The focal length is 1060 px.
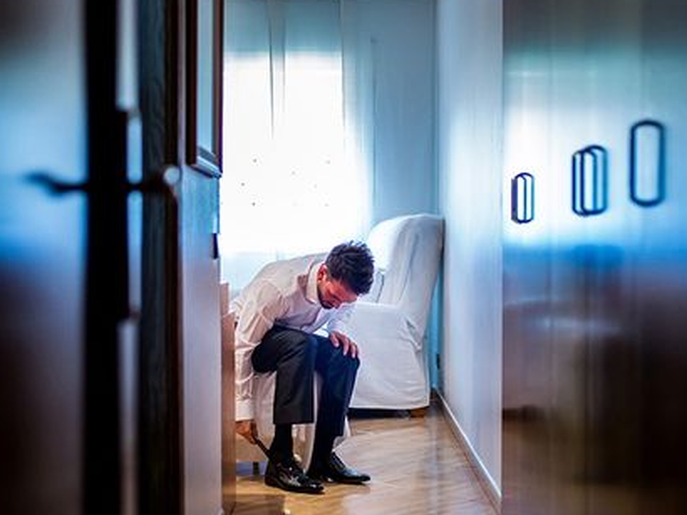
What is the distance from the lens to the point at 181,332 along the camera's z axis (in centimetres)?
236

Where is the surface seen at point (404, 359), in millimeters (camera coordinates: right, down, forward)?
(305, 509, 5267)

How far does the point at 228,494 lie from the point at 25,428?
103 inches

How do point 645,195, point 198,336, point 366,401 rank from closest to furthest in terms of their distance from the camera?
point 645,195 < point 198,336 < point 366,401

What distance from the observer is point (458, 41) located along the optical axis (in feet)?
16.2

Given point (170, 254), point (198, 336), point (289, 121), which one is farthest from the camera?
point (289, 121)

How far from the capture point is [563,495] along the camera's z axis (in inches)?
82.4

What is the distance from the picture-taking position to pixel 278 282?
3.89m

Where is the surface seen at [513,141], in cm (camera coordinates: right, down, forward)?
(45, -31, 283)

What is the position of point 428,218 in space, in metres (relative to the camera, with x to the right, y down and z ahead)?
(0.44, -0.20, 5.52)

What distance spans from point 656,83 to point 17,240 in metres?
0.98

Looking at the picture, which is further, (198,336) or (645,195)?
(198,336)

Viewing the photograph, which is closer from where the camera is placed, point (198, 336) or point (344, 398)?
point (198, 336)

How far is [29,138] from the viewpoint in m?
0.82

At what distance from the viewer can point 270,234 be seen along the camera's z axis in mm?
6232

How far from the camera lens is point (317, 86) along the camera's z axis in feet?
20.5

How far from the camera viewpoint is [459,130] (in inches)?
192

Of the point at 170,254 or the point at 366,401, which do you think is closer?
the point at 170,254

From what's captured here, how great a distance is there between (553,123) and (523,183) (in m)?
0.40

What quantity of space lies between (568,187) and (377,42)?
14.4 ft

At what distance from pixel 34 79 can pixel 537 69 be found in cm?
174

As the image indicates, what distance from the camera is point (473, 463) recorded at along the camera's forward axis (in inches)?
159

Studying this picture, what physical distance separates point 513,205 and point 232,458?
1.34 meters
